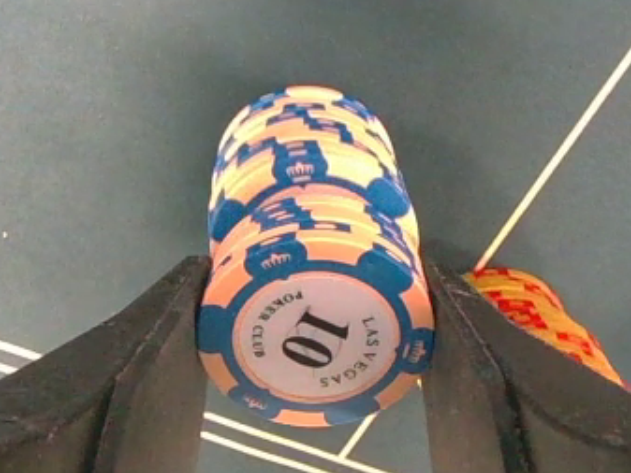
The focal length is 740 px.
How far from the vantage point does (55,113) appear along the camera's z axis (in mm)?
159

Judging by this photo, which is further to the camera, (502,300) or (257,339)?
(502,300)

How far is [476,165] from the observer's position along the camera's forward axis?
0.547 ft

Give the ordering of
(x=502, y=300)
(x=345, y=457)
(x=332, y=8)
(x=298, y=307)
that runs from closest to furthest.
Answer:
(x=298, y=307) → (x=332, y=8) → (x=502, y=300) → (x=345, y=457)

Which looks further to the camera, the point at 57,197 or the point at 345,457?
the point at 345,457

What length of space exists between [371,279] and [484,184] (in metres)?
0.063

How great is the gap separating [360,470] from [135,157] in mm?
115

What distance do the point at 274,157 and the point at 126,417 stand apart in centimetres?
6.4

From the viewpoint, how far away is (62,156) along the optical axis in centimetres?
16.4

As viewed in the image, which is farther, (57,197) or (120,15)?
(57,197)

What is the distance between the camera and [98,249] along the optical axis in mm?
178

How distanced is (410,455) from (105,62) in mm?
138

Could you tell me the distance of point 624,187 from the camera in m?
0.170

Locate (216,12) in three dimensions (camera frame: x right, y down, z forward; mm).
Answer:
(-20, -46, 147)

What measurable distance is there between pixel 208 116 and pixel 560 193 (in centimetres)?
8.3

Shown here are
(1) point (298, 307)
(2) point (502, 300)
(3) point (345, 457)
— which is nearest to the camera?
(1) point (298, 307)

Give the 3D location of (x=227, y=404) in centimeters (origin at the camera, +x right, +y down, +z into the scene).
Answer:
(-2.4, 4.6, 20.6)

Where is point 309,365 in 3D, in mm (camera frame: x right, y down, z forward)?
(-1, 21, 125)

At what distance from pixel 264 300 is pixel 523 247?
0.277ft

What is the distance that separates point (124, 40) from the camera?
0.493 ft

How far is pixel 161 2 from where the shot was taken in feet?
0.479

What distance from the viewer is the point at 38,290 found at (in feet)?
0.604

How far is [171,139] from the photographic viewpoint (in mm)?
162
